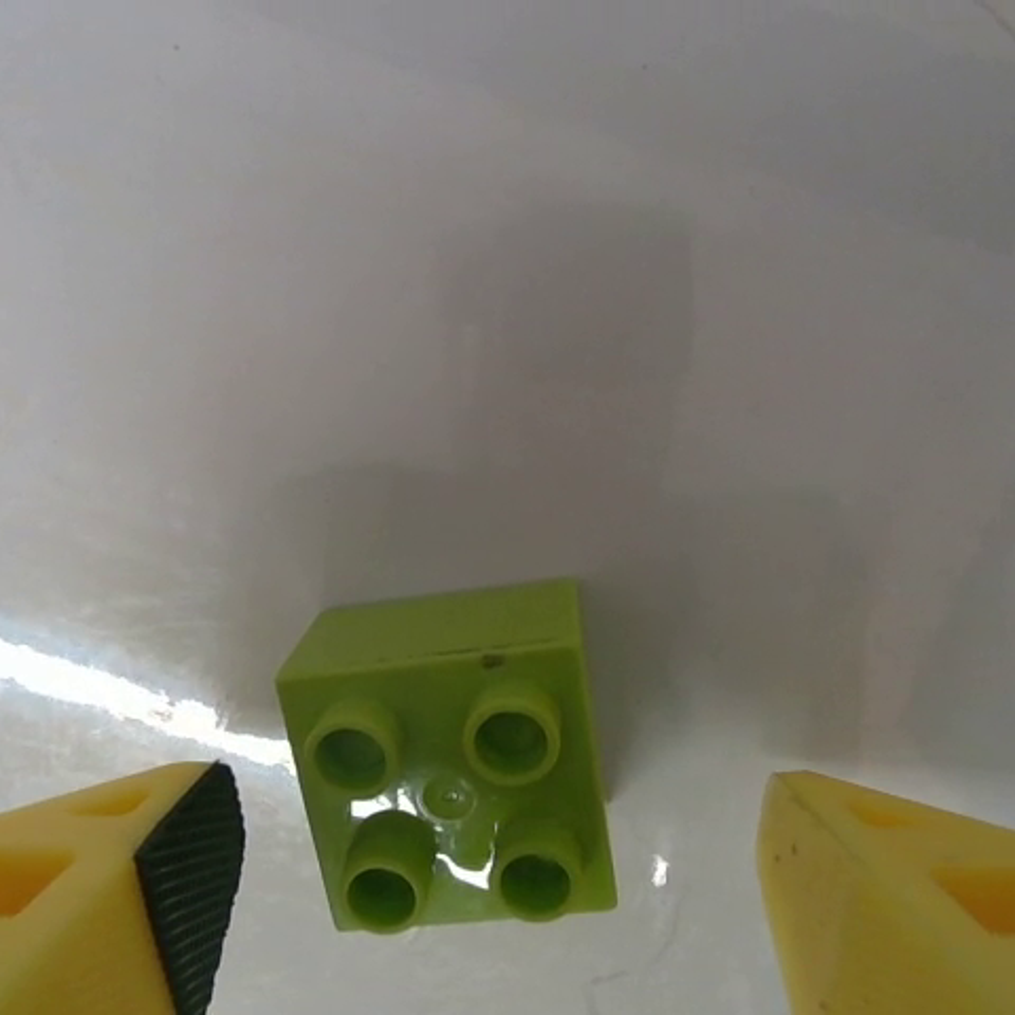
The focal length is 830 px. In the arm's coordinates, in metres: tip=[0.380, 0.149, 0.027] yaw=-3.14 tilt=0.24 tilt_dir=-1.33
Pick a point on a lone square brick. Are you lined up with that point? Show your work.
Lone square brick: at (447, 779)
Going straight down, the gripper lands at: (498, 804)
Offset right in the image ≈ -0.005 m
Offset up in the image ≈ 0.008 m
Image right, in the arm's axes = (cos(yaw), sin(yaw)) = (cos(-3.14), sin(-3.14)) = (-1.000, -0.002)
Image up, in the arm's axes = (-sin(yaw), cos(yaw)) = (0.002, -1.000)
Move = offset right * image right + offset up * image up = -0.005 * (-1.000, -0.002) + 0.008 * (0.002, -1.000) = (0.005, -0.008) m
Goal = tip + move = (0.380, 0.149) + (0.005, -0.008) = (0.385, 0.141) m
Length of the move = sqrt(0.005^2 + (-0.008)^2) = 0.009 m
Lined up (within 0.02 m)? 0.009 < 0.02, so yes
